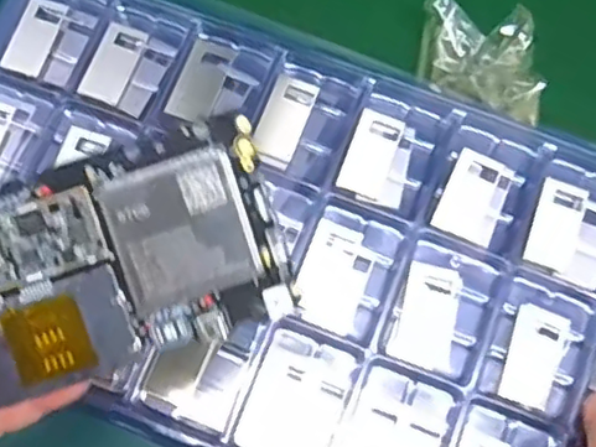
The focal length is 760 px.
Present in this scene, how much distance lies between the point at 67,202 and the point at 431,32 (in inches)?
10.06

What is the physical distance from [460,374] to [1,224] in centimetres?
22.1

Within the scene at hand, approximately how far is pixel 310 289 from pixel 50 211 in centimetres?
15.8

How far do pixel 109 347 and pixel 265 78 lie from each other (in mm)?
197

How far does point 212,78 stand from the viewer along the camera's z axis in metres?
0.391

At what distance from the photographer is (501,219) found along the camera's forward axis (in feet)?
1.252

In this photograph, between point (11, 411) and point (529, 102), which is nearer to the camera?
point (11, 411)

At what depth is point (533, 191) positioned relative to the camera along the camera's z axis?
38.1 centimetres

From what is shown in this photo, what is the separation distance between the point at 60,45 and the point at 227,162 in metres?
0.209

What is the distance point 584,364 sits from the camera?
35.8cm

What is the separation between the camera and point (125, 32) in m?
0.397

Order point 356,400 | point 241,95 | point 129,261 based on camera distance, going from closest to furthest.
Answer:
point 129,261
point 356,400
point 241,95

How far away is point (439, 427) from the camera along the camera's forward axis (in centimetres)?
35.1

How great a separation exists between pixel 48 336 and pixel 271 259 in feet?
0.244

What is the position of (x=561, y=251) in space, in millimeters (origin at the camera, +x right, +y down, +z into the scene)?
(124, 14, 373)

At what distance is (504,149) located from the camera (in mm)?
391

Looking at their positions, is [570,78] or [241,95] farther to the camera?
[570,78]

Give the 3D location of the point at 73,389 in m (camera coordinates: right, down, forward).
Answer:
(-0.072, 0.053, 0.237)

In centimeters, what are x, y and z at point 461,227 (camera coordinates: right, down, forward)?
(7.8, 0.2, 37.3)

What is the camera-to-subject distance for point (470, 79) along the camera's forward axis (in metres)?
0.410

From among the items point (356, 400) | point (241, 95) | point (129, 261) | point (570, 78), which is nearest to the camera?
point (129, 261)

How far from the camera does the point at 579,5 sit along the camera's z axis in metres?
0.686

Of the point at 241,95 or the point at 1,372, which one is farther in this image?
the point at 241,95
